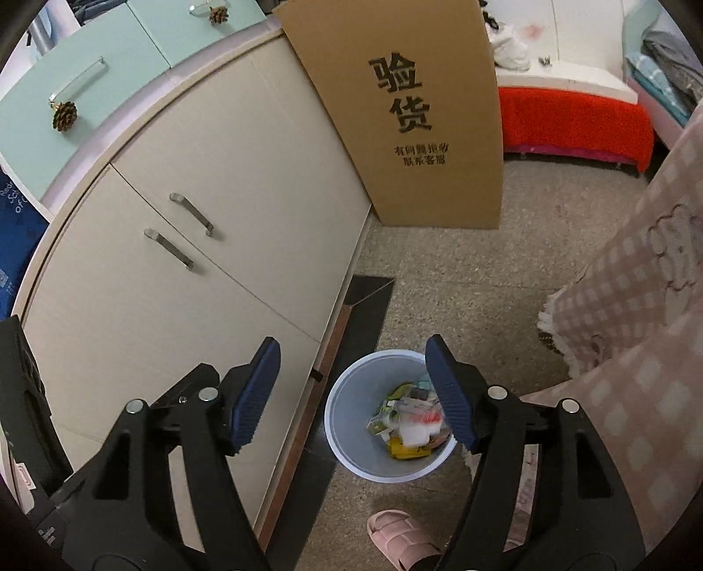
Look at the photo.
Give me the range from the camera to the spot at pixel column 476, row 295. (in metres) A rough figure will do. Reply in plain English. The range from the camera to the spot at pixel column 476, row 295 is 0.74 metres.
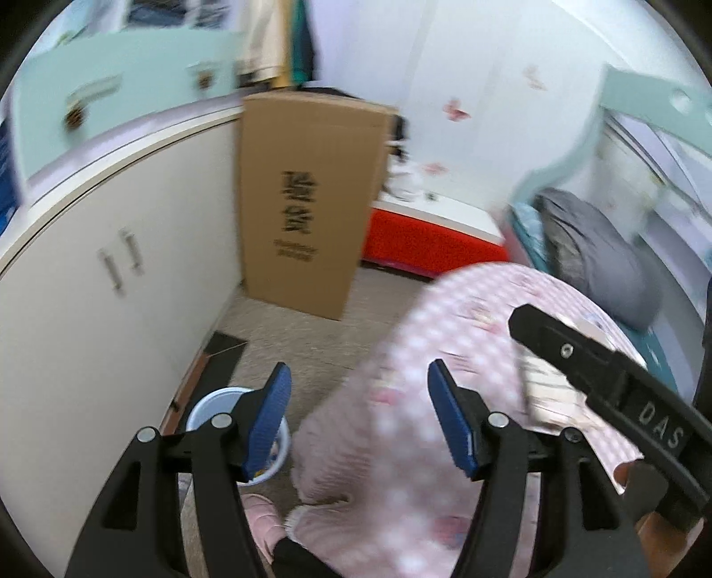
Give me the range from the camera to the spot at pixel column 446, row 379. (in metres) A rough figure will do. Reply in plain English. The range from the camera to the spot at pixel column 446, row 379 is 0.10 metres.
